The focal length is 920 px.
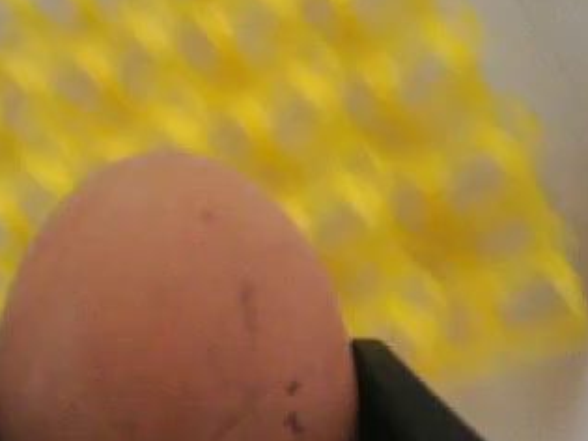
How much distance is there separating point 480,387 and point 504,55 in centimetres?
14.5

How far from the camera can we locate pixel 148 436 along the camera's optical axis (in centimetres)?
8.6

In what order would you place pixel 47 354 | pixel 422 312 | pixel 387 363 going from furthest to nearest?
1. pixel 422 312
2. pixel 387 363
3. pixel 47 354

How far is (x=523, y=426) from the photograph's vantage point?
0.321 metres

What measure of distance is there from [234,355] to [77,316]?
16 millimetres

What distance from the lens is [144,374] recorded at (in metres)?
0.087

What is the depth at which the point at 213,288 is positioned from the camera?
9.2cm

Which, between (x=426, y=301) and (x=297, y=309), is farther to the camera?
(x=426, y=301)

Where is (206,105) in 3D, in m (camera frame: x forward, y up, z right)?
(0.378, 0.048, -0.036)

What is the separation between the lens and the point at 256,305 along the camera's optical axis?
9.4cm

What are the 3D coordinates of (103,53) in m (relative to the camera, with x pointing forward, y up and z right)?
(0.392, 0.073, -0.083)

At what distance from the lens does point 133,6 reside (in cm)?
39.0

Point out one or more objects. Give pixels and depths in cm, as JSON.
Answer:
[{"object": "egg", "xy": [168, 370], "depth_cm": 8.8}]

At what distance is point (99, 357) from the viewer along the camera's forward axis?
88mm

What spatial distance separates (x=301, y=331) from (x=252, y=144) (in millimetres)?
276

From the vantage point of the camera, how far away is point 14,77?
1.310ft

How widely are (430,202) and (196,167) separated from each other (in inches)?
9.99
